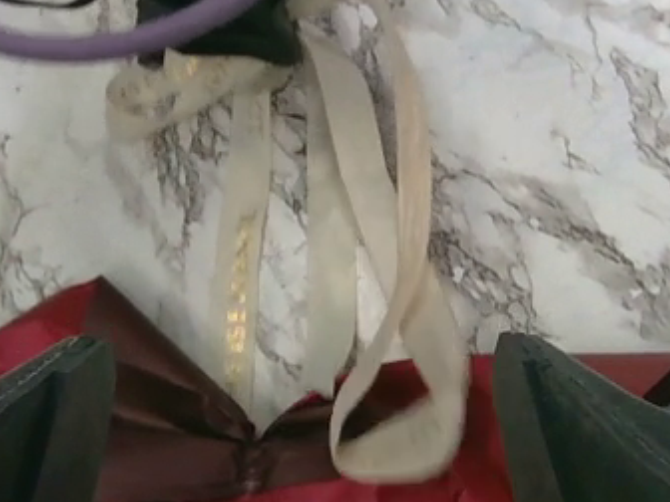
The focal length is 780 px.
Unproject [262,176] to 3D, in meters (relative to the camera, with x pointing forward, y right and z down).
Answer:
(0.432, -0.040, -0.041)

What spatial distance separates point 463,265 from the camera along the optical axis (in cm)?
40.0

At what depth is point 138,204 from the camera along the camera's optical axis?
437 mm

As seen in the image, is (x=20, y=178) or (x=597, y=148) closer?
(x=597, y=148)

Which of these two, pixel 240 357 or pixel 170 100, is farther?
pixel 170 100

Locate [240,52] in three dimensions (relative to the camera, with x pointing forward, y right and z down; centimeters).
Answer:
(41.0, -5.0, -10.4)

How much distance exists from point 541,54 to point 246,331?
22.1 centimetres

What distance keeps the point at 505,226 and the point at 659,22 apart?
0.480ft

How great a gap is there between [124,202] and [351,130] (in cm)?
13.4

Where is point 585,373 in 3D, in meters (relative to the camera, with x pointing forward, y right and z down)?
(0.117, 0.037, 0.018)

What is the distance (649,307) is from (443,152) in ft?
0.429

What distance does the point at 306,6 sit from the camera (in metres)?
0.445

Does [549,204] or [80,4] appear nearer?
[549,204]

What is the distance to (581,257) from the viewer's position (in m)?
0.392

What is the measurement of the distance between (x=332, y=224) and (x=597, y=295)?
0.458ft

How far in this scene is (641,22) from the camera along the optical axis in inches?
16.90

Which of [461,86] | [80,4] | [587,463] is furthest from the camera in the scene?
[80,4]

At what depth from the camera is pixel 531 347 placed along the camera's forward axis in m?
0.132

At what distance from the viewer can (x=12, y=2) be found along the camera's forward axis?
48.4cm

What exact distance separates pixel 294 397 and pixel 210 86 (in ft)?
0.603

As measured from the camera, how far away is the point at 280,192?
427 mm

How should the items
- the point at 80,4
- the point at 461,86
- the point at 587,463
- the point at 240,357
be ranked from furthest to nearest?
the point at 80,4, the point at 461,86, the point at 240,357, the point at 587,463

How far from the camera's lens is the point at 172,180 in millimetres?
439
